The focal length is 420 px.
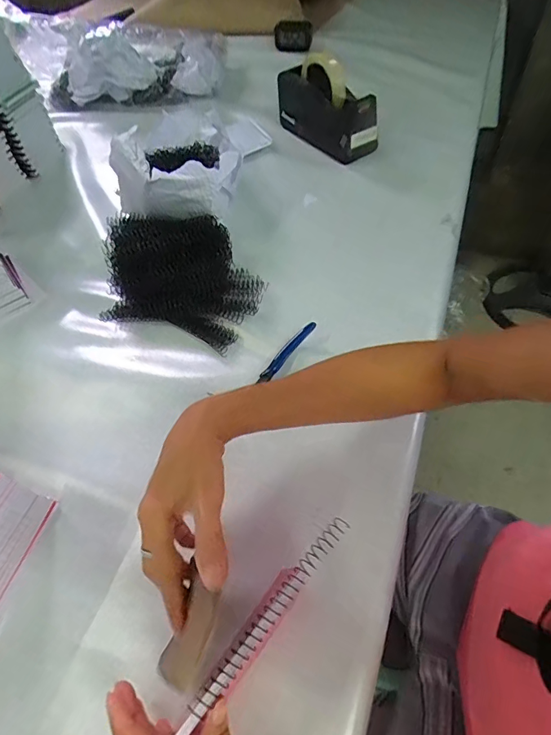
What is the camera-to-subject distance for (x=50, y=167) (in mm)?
833

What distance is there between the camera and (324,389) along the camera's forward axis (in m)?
0.357

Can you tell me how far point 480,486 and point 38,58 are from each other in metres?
1.642

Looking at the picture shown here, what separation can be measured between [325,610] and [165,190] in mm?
544

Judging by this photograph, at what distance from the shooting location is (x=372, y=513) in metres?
0.405

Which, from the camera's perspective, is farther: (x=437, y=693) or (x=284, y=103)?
(x=284, y=103)

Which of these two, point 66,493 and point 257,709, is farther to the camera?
point 66,493

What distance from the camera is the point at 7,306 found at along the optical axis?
586mm

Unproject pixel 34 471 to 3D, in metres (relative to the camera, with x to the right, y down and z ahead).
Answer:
(-0.256, 0.111, 0.451)

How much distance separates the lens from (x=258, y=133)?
2.730 ft

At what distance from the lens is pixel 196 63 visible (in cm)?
89.5

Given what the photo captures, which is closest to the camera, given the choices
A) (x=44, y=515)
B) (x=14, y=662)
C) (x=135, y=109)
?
(x=14, y=662)

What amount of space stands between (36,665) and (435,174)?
42.79 inches

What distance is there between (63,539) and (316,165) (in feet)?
2.264

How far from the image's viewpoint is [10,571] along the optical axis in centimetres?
38.5

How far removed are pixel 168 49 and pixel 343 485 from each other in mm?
1023

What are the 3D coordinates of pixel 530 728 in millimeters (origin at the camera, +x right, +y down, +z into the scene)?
(200, 283, 332)

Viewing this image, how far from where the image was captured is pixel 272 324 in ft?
1.789

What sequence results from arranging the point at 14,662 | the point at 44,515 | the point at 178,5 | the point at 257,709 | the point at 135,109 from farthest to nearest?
1. the point at 178,5
2. the point at 135,109
3. the point at 44,515
4. the point at 14,662
5. the point at 257,709

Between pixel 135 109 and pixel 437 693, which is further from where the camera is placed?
pixel 135 109

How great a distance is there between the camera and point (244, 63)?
3.473 feet

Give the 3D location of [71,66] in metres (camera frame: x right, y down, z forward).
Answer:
(-0.436, -0.644, 0.909)

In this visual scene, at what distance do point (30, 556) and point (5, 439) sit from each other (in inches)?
5.56
